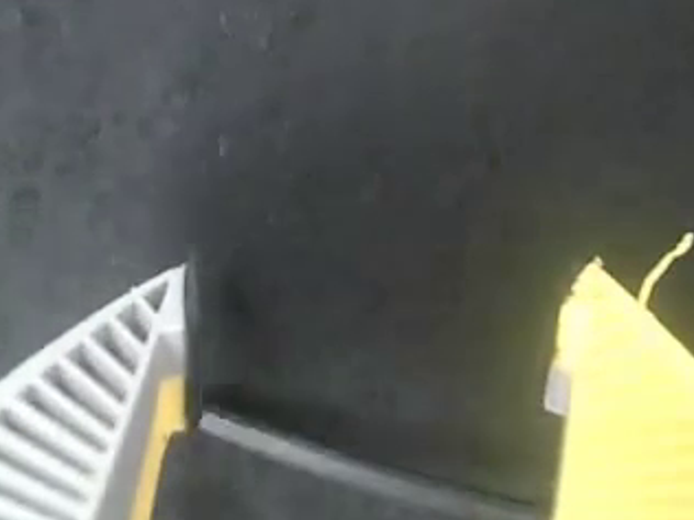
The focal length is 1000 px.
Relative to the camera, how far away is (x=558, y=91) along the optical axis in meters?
0.128

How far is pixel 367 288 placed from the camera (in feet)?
0.438

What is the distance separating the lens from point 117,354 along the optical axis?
0.362 ft

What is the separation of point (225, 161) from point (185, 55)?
14mm

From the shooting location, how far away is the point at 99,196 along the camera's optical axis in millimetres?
128

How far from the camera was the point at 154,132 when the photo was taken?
0.413ft

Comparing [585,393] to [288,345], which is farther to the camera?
[288,345]

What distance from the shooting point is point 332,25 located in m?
0.123

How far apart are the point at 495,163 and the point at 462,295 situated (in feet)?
0.060

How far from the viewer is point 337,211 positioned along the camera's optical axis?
0.428ft

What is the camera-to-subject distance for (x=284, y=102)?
12.6cm

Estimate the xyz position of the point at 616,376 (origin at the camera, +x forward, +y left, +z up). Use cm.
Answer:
(10.7, -2.8, -1.2)

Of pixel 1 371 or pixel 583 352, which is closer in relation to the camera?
pixel 583 352

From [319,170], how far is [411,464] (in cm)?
4.3

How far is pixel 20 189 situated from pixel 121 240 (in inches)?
0.57

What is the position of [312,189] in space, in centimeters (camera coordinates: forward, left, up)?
(12.9, 0.4, 0.9)

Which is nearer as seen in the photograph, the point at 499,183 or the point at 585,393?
the point at 585,393
